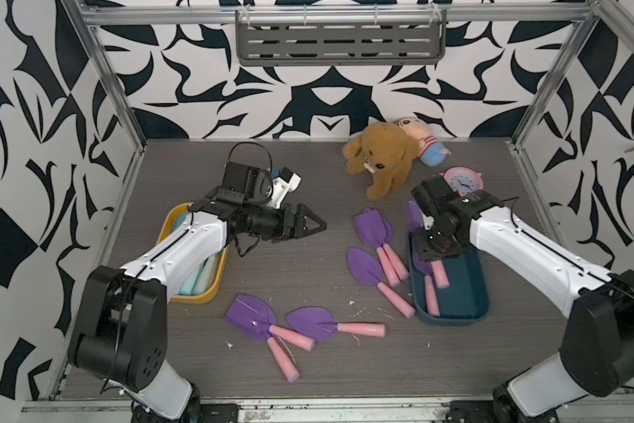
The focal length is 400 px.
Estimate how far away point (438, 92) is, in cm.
115.3
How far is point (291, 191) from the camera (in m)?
0.818
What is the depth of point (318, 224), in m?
0.799
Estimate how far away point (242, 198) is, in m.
0.703
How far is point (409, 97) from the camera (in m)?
1.171
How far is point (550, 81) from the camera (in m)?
1.093
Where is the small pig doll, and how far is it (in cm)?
(433, 152), 111.9 cm
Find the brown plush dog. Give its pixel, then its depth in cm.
(385, 152), 97.0 cm
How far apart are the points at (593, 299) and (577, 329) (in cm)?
3.9
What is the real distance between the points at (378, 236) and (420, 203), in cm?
30.1
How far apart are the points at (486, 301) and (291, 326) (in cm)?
42.1
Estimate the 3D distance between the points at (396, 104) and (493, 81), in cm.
27.0
